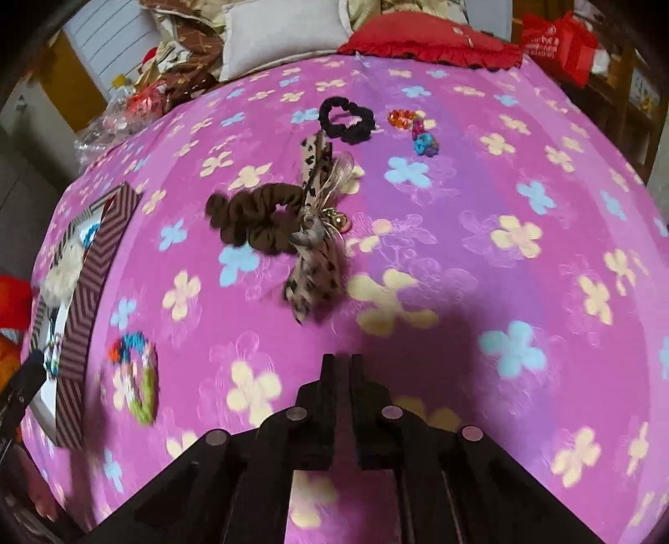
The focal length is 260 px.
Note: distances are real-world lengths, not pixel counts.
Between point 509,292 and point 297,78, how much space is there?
0.454 m

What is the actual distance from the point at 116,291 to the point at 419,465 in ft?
0.966

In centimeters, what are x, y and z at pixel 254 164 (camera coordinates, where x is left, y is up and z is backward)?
(8.2, 13.2, -22.2)

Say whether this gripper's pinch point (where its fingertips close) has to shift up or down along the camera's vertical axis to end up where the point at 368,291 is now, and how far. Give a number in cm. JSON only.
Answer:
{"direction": "up", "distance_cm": 4.0}

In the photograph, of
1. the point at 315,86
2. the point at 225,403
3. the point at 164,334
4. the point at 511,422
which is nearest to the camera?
the point at 511,422

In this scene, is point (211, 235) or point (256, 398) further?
point (211, 235)

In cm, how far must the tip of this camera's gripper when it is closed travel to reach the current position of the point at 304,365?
2.2

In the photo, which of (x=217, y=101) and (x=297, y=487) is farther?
(x=217, y=101)

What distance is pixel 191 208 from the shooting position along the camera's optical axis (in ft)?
0.707

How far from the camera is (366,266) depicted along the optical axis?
6.14 inches

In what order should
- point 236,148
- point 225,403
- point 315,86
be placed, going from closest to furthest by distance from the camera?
1. point 225,403
2. point 236,148
3. point 315,86

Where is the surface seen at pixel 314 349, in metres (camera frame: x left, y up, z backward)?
(0.012, -0.029, -0.142)

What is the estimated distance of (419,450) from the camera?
2.41 inches

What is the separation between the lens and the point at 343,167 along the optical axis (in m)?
0.167

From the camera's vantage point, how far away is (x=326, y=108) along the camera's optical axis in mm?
209

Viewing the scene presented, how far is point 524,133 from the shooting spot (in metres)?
0.189

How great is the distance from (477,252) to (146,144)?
0.624 metres

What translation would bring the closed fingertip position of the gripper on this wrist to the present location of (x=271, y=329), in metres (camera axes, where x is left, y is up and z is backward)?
(0.041, 0.017, -0.022)

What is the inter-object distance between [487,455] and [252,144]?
0.316 meters

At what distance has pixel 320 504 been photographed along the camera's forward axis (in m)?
0.106

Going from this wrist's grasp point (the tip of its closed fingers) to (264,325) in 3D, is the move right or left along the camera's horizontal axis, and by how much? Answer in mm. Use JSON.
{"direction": "left", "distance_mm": 45}

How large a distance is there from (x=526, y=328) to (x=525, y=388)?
3.6 cm

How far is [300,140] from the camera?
224 millimetres

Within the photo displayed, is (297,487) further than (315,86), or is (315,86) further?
(315,86)

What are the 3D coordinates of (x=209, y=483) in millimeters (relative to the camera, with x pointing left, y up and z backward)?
(33, -48, -47)

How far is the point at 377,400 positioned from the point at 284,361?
0.069 m

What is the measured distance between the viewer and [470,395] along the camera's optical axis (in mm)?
116
